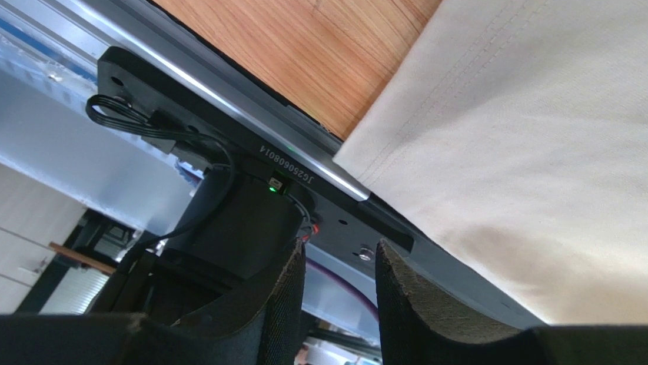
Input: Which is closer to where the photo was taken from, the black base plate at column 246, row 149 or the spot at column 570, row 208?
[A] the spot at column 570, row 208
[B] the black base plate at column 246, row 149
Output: A
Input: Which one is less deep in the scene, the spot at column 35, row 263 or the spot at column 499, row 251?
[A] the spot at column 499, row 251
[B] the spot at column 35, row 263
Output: A
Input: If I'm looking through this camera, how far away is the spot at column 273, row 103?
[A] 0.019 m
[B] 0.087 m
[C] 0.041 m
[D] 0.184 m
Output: D
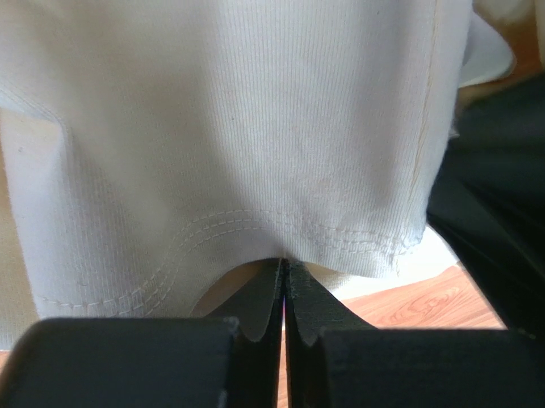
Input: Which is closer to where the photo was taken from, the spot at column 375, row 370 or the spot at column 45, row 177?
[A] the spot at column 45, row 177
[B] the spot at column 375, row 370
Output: B
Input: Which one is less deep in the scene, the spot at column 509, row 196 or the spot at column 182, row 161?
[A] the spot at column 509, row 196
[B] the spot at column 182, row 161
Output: A
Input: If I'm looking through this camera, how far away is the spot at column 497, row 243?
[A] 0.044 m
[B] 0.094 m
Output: B
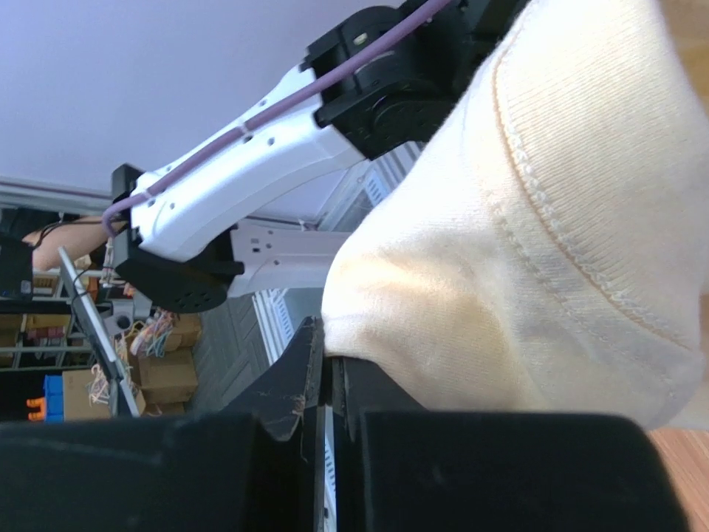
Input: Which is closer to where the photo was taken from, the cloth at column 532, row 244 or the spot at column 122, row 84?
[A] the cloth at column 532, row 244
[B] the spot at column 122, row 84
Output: A
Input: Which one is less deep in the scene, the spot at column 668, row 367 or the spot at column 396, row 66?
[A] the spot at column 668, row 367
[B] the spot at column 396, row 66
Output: A
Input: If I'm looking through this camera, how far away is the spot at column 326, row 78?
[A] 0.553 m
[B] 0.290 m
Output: B
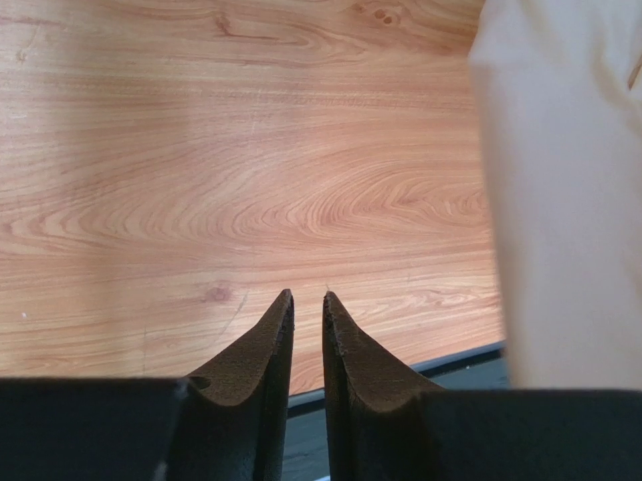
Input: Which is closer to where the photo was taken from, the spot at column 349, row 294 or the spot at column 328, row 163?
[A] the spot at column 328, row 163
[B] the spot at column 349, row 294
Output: A
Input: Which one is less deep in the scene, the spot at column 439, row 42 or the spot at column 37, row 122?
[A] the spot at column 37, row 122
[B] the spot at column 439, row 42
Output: A
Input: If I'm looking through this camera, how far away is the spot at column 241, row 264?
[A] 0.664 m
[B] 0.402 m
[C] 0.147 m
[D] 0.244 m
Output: D
